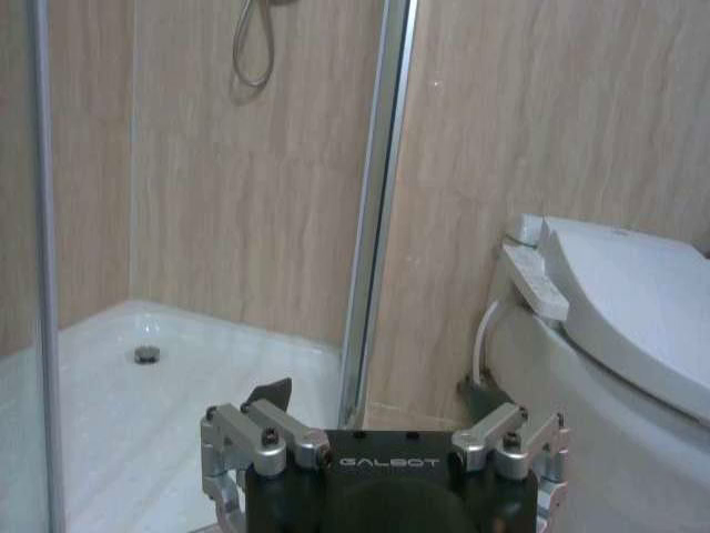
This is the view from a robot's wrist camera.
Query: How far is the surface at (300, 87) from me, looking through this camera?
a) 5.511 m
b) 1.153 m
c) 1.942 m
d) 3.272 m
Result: b
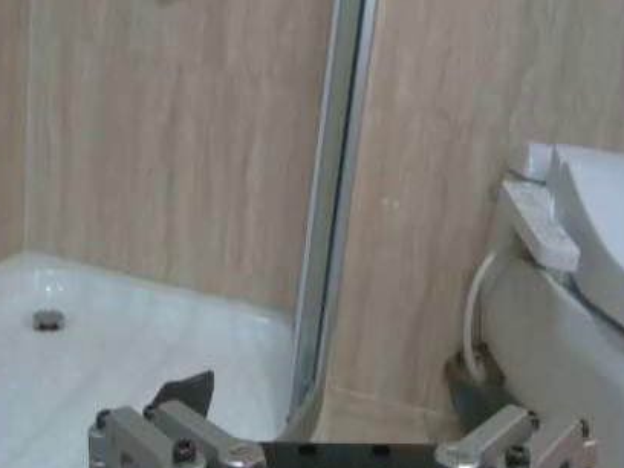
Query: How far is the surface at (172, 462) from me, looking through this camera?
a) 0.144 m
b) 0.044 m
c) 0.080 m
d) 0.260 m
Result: a
